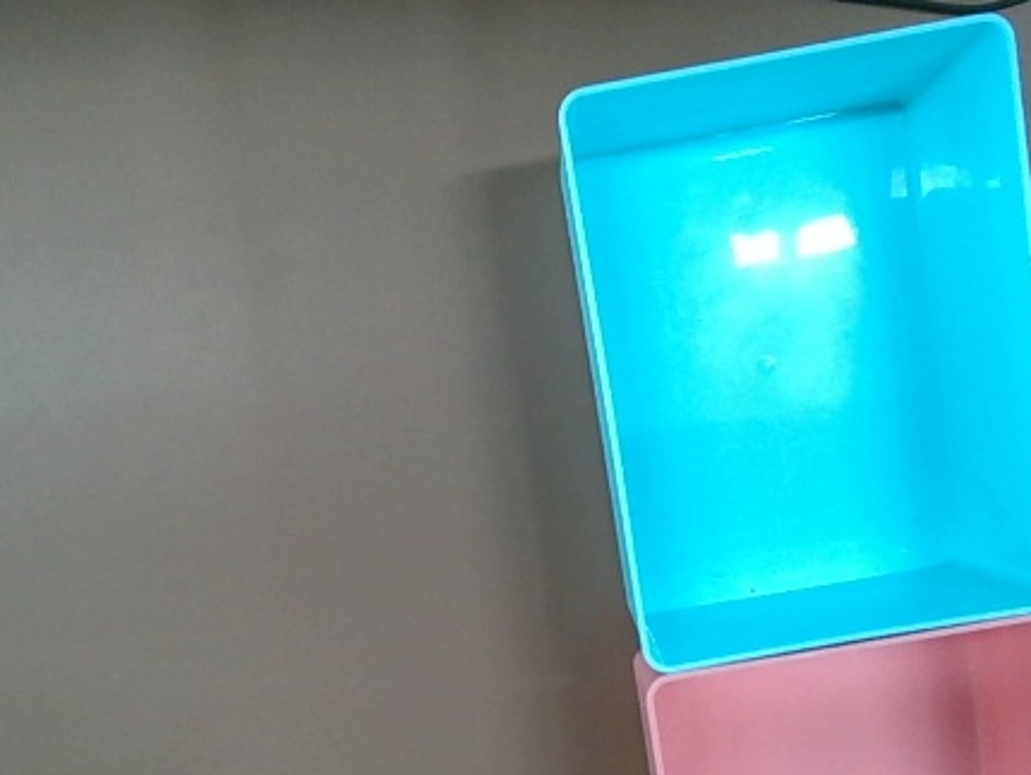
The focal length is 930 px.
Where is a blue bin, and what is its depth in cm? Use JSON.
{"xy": [802, 226], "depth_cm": 59.3}
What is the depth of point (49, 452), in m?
0.616
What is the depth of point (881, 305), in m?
0.596
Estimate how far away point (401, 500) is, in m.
0.613
